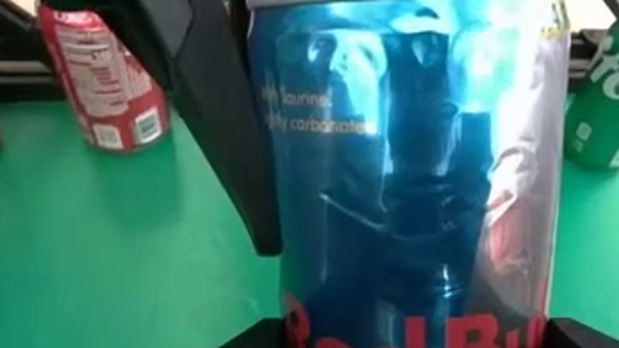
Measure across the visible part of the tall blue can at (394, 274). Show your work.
Real size ≈ 4.3 cm
Opposite edges: (282, 274), (548, 274)
Size in the image = 548 − 282 = 266 px
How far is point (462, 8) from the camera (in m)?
0.075
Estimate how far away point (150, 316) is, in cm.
35.4
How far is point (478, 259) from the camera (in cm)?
8.4
